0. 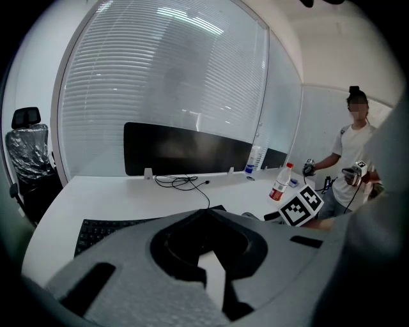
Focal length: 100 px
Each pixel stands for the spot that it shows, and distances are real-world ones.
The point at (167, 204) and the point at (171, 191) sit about 71 millimeters from each other.
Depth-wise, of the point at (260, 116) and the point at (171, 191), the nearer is the point at (171, 191).
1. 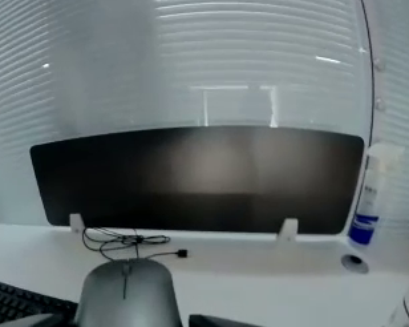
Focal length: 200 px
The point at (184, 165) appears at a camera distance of 437 millimeters.
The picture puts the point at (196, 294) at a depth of 291 millimeters.
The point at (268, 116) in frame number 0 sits 741 millimeters from the camera.
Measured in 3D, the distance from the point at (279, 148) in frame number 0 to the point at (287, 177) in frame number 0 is 914 millimeters.
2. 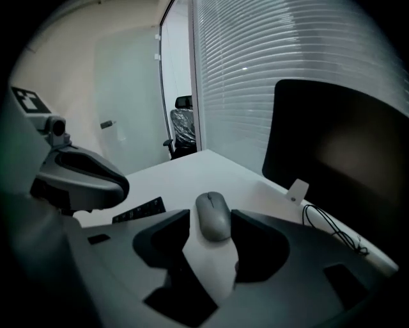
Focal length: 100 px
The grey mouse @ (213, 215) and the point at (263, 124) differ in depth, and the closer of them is the grey mouse @ (213, 215).
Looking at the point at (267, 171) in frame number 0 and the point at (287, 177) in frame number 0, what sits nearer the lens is the point at (287, 177) in frame number 0.
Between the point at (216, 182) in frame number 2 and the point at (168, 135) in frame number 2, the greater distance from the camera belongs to the point at (168, 135) in frame number 2.
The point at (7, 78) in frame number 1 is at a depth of 402 millimeters.
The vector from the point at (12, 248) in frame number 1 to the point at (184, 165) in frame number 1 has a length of 497 millimeters.
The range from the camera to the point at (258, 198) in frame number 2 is 208 millimeters.
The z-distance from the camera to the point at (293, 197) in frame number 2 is 178 millimeters.
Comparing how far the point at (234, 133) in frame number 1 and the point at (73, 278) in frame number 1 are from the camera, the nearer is the point at (73, 278) in frame number 1.
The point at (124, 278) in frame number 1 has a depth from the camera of 90 millimeters.
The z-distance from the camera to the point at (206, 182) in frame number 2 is 278 millimeters.
